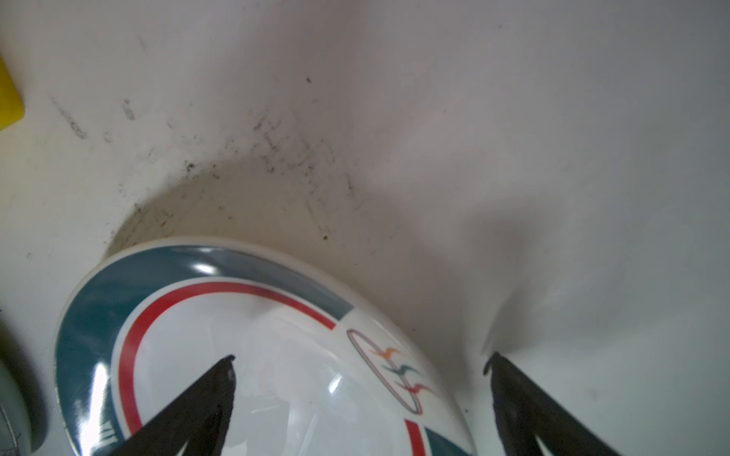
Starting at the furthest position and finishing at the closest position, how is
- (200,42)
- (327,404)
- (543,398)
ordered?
(327,404) → (200,42) → (543,398)

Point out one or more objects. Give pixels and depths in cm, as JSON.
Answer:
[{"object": "red-ringed plate", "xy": [245, 327], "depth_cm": 11.3}]

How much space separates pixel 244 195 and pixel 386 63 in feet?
0.237

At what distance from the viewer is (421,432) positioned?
0.100 m

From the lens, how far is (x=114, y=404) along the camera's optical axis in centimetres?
13.3

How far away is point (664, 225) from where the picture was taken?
3.16 inches

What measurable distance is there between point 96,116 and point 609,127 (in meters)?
0.194

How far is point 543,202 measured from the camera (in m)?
0.085

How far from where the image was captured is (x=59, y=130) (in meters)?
0.117

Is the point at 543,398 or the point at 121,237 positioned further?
the point at 121,237

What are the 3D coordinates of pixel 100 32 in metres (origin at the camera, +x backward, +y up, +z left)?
(-0.102, 0.072, 0.105)

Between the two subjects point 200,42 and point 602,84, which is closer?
point 602,84

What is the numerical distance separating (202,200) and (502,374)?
0.131 meters

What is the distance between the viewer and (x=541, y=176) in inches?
3.29

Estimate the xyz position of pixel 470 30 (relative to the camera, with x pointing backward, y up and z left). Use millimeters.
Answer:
(-78, 55, -32)

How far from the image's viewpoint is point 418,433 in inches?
4.00

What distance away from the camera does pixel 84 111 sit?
112 mm

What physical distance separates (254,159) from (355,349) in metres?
0.080
